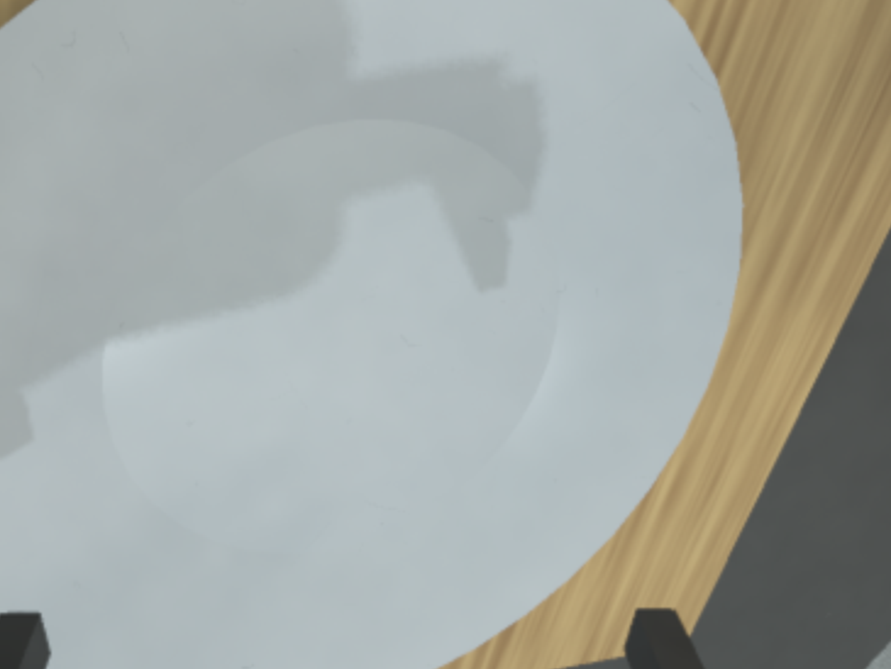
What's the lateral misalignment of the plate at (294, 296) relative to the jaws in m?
0.009 meters left
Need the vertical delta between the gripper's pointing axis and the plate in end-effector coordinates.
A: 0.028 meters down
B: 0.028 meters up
B
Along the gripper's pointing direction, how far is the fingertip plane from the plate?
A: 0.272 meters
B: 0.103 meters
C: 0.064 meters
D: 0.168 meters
C
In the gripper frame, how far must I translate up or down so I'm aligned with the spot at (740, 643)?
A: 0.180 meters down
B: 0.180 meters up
A
